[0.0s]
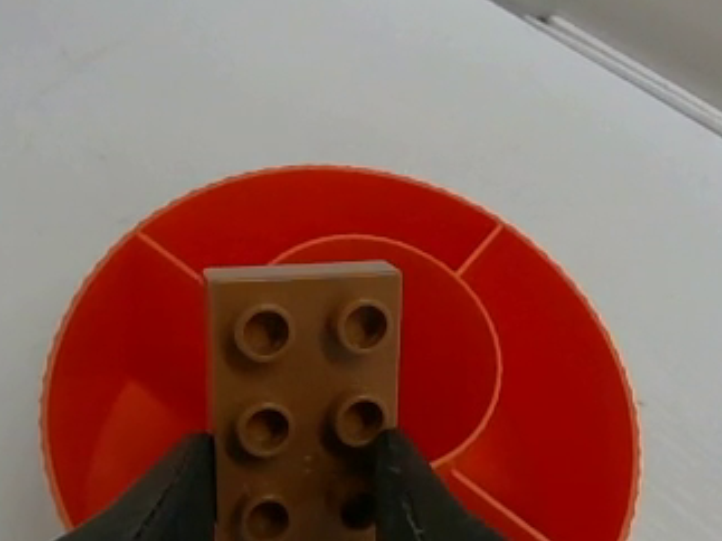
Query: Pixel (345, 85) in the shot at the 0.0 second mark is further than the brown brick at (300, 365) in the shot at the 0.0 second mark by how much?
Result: Just about 27.3 cm.
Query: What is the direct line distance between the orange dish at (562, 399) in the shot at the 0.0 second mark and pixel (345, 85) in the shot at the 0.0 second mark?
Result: Approximately 21.9 cm.
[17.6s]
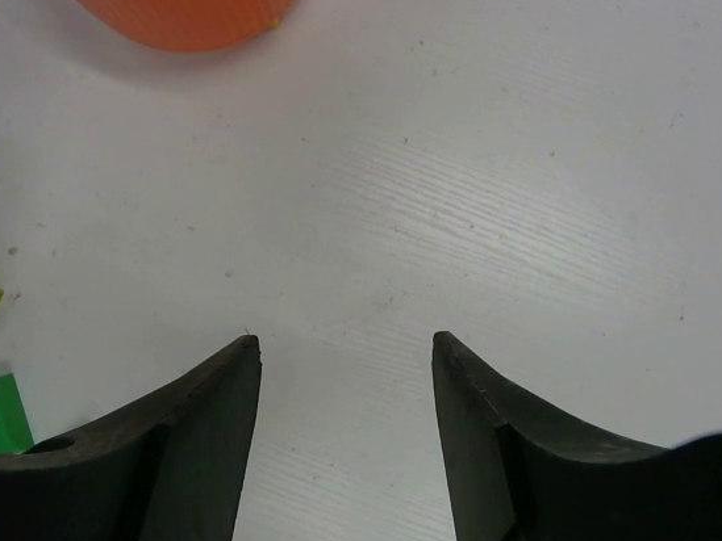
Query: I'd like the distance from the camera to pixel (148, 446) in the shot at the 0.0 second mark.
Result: About 27.5 cm from the camera.
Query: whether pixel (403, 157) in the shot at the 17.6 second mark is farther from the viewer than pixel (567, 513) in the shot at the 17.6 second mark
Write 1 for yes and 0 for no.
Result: 1
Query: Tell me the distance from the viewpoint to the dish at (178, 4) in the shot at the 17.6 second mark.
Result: Approximately 23.3 cm.
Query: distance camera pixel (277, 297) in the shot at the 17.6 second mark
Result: I'd say 30.6 cm.
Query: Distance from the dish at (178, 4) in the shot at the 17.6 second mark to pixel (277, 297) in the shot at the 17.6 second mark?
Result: I get 15.7 cm.
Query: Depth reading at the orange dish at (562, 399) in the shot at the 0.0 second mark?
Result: Around 24.7 cm.
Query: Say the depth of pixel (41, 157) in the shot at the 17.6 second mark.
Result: Maybe 30.7 cm.
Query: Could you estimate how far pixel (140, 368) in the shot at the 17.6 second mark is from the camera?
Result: Somewhere near 30.6 cm.
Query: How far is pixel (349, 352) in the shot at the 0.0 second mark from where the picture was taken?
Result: It's roughly 14.4 cm from the lens.
